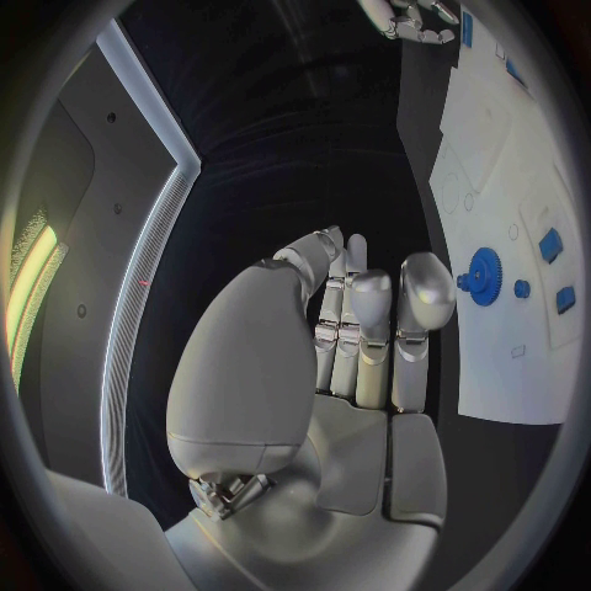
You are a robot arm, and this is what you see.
- From this vantage point, how far off is point (x=369, y=181)?
- 78.2 centimetres
- How far is point (x=346, y=120) from where the picture was taken?
- 94.1 centimetres
- Give the depth of point (x=309, y=171) relative to the camera.
- 93.0 centimetres
- hey which is further back, point (x=166, y=346) or point (x=249, y=182)
- point (x=249, y=182)
